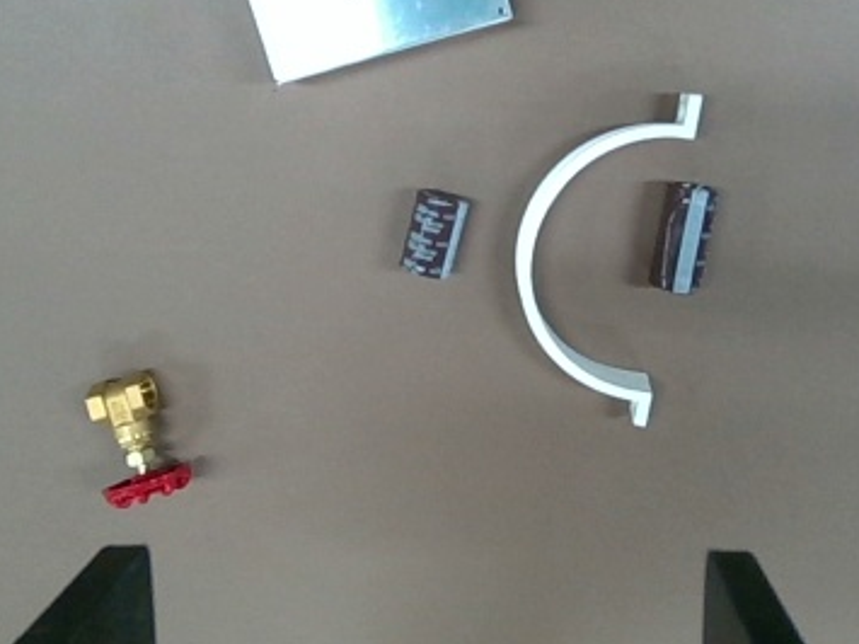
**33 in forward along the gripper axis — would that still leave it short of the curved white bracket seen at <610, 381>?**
no

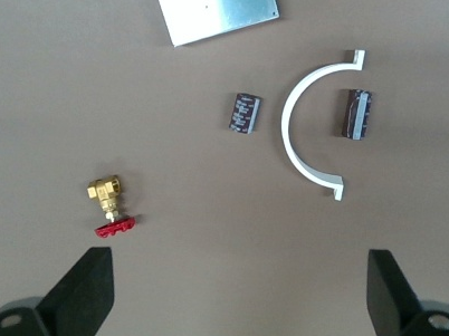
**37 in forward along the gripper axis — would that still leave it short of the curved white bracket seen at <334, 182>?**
no

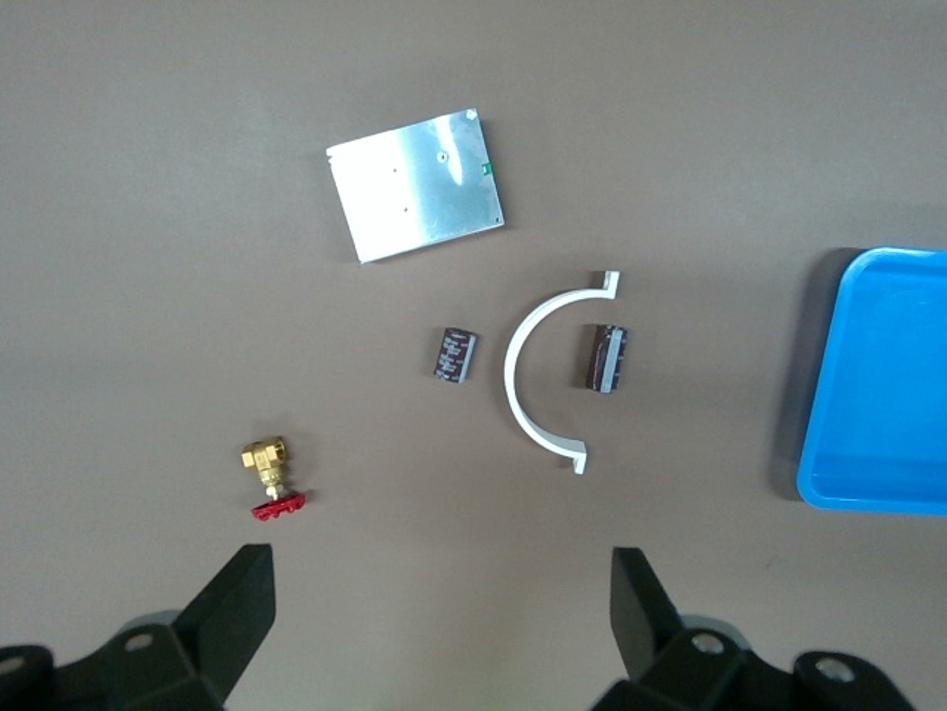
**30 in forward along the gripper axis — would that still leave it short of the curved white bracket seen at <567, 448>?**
no

